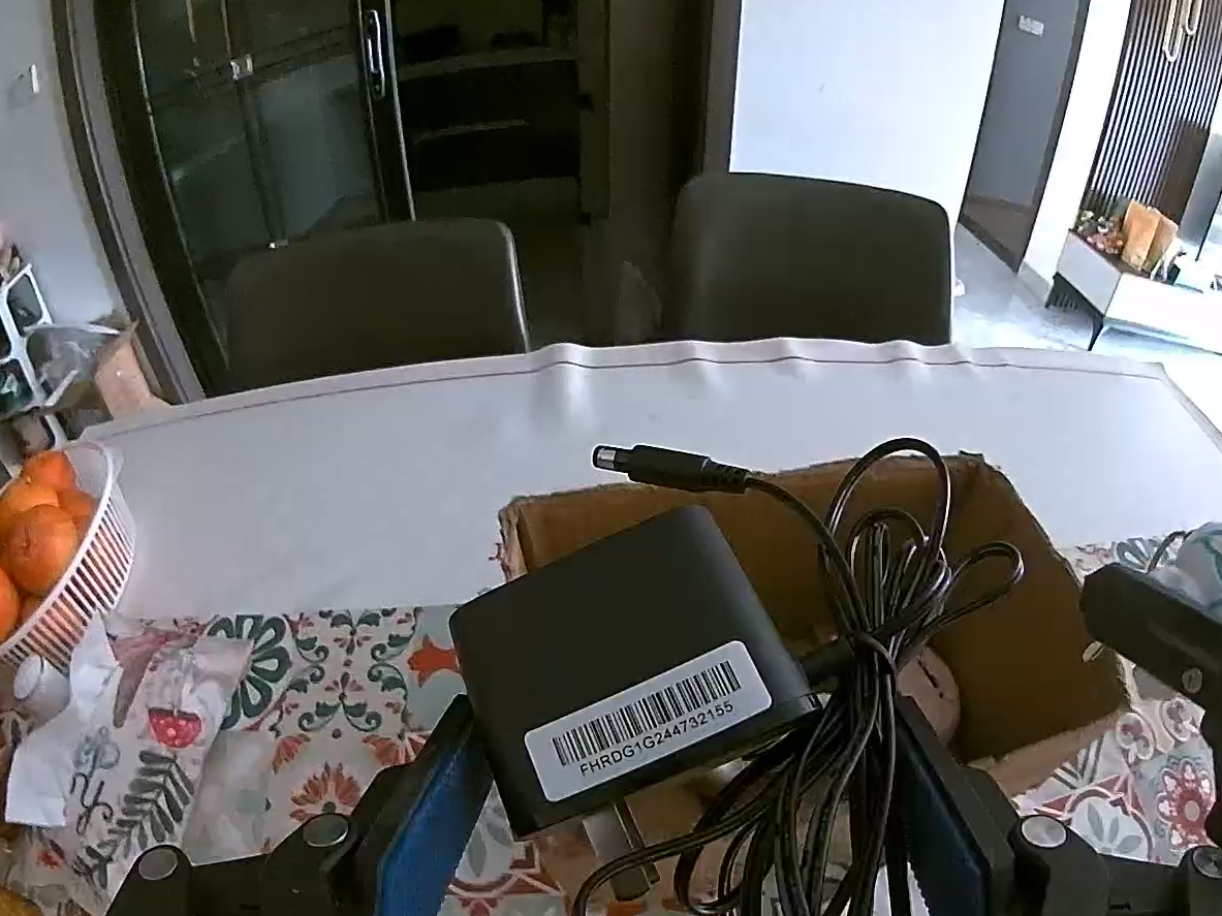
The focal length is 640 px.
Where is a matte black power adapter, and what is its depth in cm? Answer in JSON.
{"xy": [635, 662], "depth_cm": 9.8}
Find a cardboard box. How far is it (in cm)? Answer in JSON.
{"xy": [1031, 690], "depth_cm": 27.2}
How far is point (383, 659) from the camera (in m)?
0.375
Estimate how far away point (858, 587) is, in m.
0.131
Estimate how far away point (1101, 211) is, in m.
2.023
